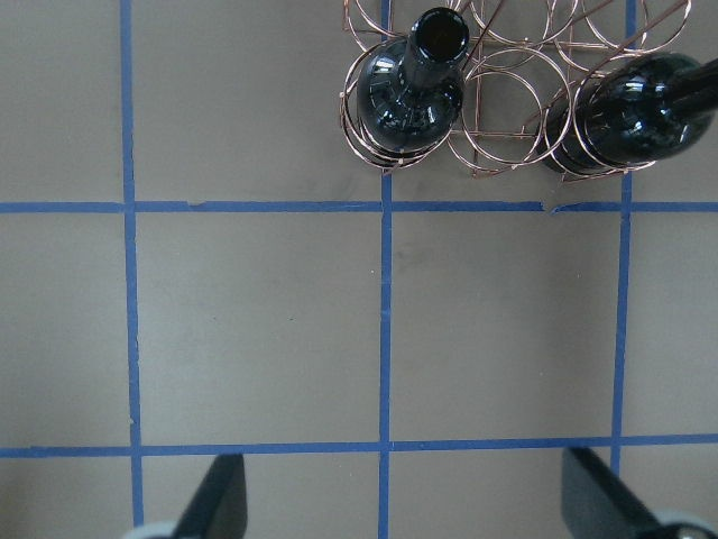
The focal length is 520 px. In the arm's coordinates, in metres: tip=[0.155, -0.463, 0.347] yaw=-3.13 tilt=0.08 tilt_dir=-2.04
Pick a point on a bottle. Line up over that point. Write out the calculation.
Bottle: at (410, 87)
Going straight down, the gripper lands at: (362, 320)
Offset right in the picture ≈ 0.023 m
Offset up in the picture ≈ 0.162 m
Picture right, in the arm's axes = (cos(yaw), sin(yaw)) = (cos(-3.13), sin(-3.13)) = (-1.000, -0.012)
Picture up, in the arm's axes = (-sin(yaw), cos(yaw)) = (0.012, -1.000)
Move = offset right * picture right + offset up * picture up = 0.023 * (-1.000, -0.012) + 0.162 * (0.012, -1.000) = (-0.021, -0.162) m
Goal = tip + move = (0.155, -0.463) + (-0.021, -0.162) = (0.134, -0.625) m
Length of the move = sqrt((-0.021)^2 + (-0.162)^2) = 0.163 m
Lined up already (within 0.02 m)? 0.163 >= 0.02, so no
